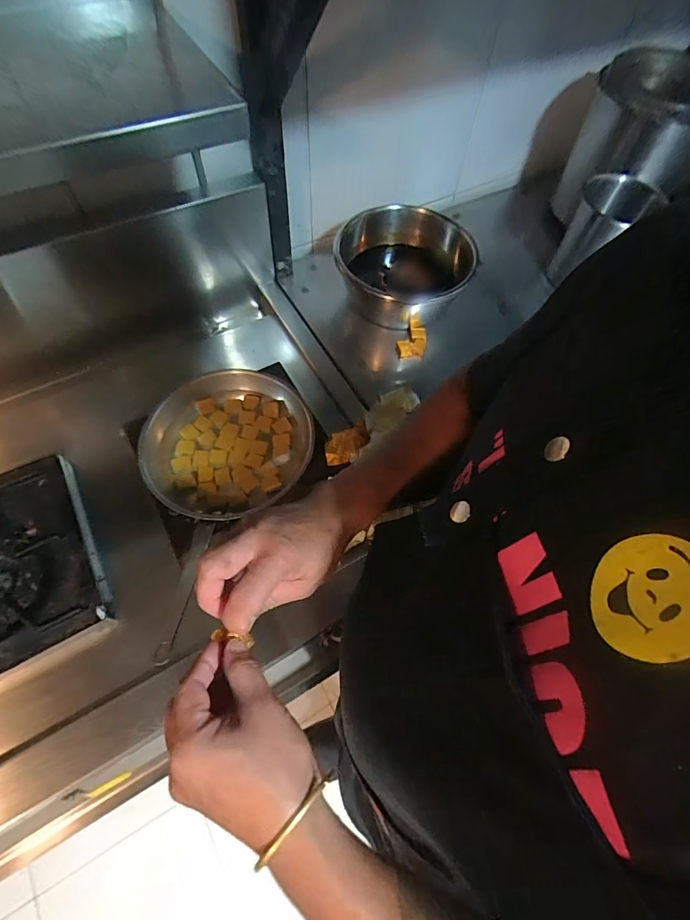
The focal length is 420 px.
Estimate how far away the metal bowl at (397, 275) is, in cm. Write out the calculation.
Endpoints: (333, 256), (479, 257)
True size ≈ 29.3 cm
Size in the image = √((479 − 333)² + (257 − 256)²) = 146 px
Depth = focal length × true size / size in the image = 420 × 29.3 / 146 = 84.3 cm
